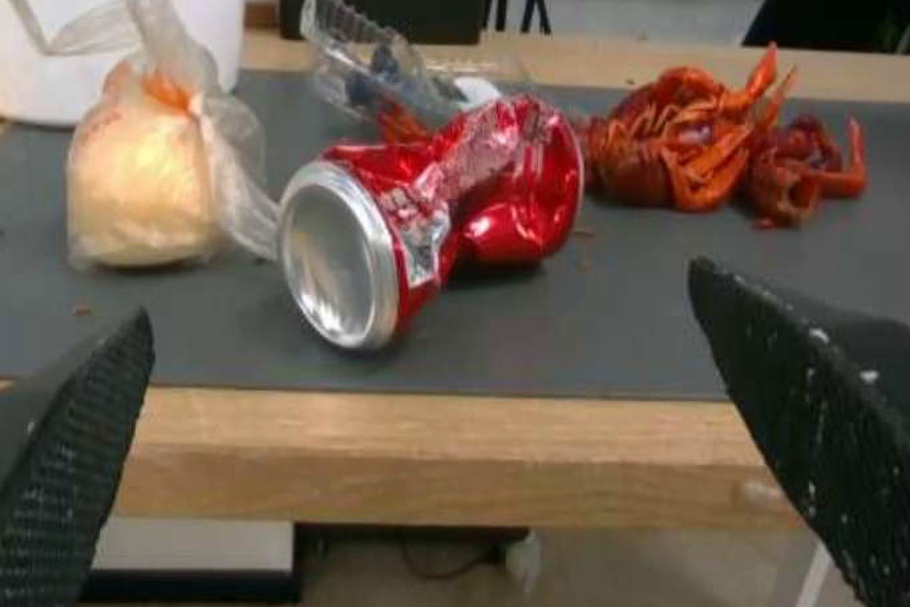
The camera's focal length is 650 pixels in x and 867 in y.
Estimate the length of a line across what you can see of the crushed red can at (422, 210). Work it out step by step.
Real size ≈ 13.3 cm
Edges: (288, 283), (571, 131)
Apparent size = sqrt((571 - 288)^2 + (283 - 131)^2) = 321 px
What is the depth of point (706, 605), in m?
1.205
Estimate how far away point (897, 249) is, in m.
0.338
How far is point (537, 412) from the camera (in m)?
0.224
